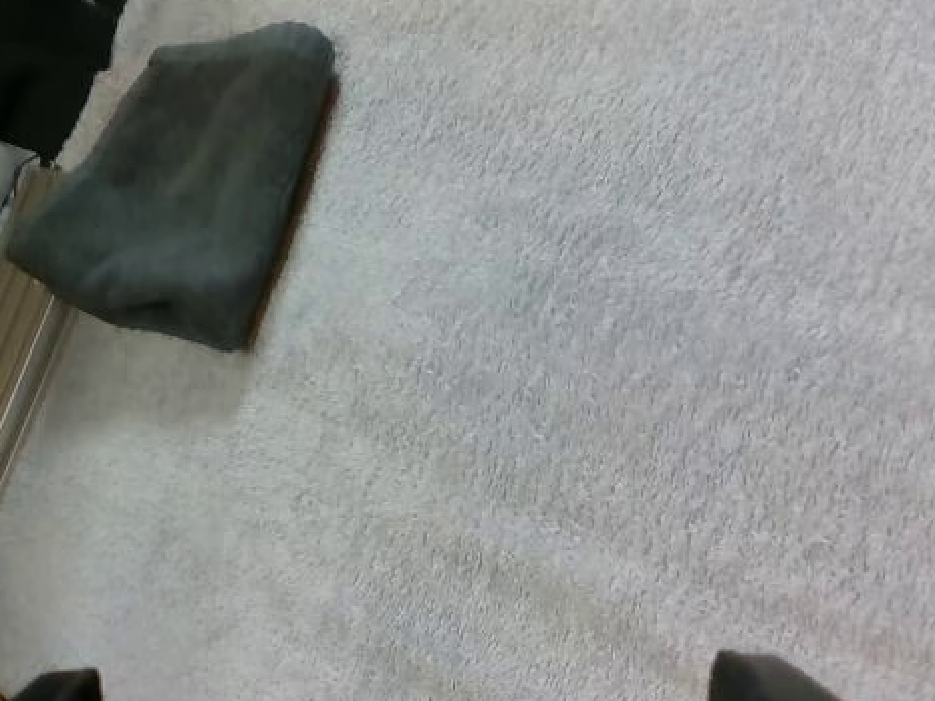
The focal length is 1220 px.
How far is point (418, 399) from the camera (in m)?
0.49
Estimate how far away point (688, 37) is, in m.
0.46
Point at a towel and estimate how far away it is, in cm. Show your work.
Location: (162, 232)
Endpoints: (120, 325), (209, 43)
Size in the image = √((209 − 120)² + (325 − 43)²) = 296 px
Physical size ≈ 14.7 cm
Distance from the camera = focal length × physical size ÷ size in the image = 1220 × 14.7 ÷ 296 = 60.6 cm
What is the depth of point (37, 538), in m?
0.63
